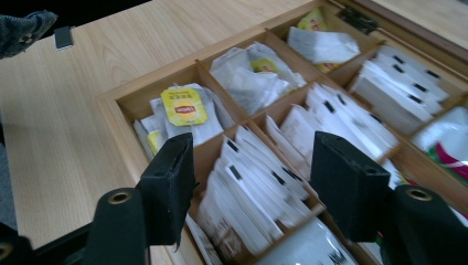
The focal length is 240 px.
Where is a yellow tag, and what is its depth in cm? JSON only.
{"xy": [185, 112], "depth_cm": 17.0}
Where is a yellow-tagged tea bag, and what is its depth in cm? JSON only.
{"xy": [312, 23], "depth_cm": 22.6}
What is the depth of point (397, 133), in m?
0.151
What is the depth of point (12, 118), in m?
0.260
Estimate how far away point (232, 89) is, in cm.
19.7
